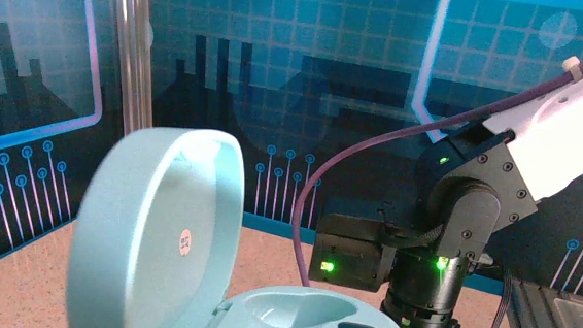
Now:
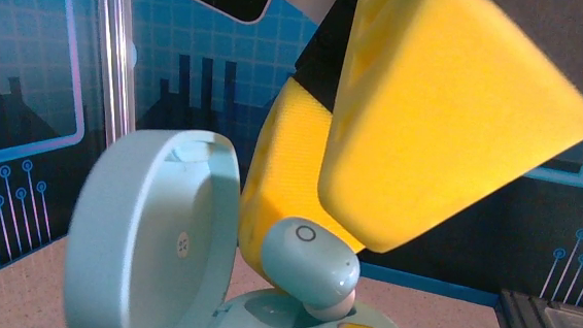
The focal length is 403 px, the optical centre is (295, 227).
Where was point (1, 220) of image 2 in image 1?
[24, 199]
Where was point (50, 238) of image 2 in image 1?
[70, 217]
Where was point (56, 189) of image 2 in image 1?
[75, 169]
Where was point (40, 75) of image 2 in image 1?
[59, 57]
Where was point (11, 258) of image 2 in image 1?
[34, 235]
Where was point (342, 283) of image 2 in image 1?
moved
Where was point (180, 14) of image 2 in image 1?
out of view
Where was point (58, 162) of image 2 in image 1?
[77, 142]
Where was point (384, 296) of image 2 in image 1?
hidden
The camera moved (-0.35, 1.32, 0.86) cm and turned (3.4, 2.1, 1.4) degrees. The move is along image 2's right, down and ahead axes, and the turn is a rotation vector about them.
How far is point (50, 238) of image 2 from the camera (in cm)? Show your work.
Match in image 1: (70, 217)
Lens distortion: small
Corrected for the turn = (70, 217) rotated by (-3.4, -2.1, -1.4) degrees = (50, 247)
Shift in y = 247 - 238 = 9 px, too small to triangulate
Depth by eye ≈ 67.0 cm
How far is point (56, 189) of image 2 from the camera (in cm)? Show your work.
Match in image 1: (75, 169)
Lens distortion: small
Corrected for the turn = (75, 169) rotated by (-3.4, -2.1, -1.4) degrees = (56, 198)
Shift in y = 198 - 189 = 9 px, too small to triangulate
Depth by eye ≈ 65.8 cm
